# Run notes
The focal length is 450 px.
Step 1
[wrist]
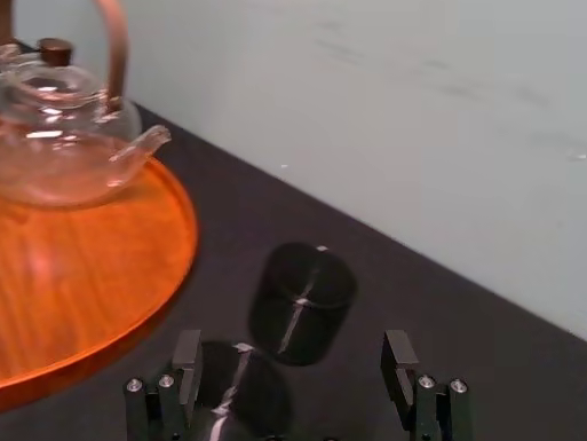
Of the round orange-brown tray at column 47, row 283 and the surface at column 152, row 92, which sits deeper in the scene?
The surface at column 152, row 92.

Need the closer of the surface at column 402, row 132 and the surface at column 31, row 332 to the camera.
The surface at column 31, row 332.

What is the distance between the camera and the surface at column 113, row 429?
9.6 in.

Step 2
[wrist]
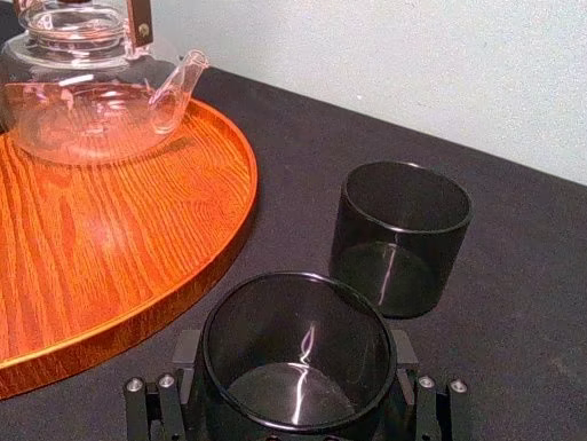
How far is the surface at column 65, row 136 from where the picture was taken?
12.1 in.

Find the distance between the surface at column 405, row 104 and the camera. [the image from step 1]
17.9 in.

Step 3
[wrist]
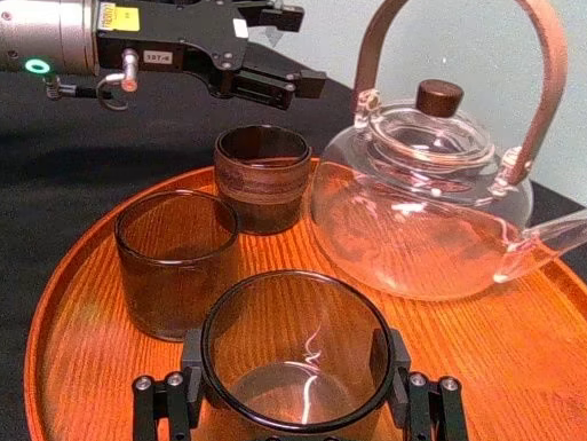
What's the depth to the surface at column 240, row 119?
20.4 in.

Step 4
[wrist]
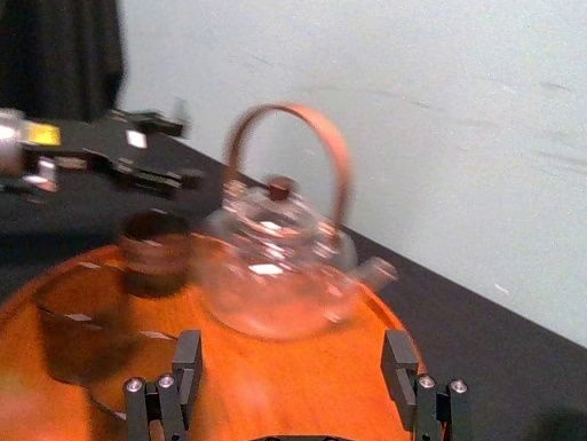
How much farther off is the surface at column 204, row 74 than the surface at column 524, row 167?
13.1 in.

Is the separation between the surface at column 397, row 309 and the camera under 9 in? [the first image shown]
No.

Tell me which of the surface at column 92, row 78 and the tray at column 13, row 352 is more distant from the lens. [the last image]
The surface at column 92, row 78.

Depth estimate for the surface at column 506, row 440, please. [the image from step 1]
12.5 in.

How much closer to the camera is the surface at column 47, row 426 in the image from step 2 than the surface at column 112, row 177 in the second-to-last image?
8.3 in.

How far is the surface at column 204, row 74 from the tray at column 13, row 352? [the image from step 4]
22.7 in.

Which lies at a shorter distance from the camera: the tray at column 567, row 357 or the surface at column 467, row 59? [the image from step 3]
The tray at column 567, row 357.

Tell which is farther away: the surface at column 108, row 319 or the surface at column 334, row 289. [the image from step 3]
The surface at column 108, row 319.

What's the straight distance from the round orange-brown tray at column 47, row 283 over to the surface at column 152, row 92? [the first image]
14.2 in.

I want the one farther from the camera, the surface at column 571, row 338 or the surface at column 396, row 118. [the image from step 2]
The surface at column 396, row 118.

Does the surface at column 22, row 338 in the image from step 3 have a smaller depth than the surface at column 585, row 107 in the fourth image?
Yes.

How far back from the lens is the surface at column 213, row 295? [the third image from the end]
9.6 in.

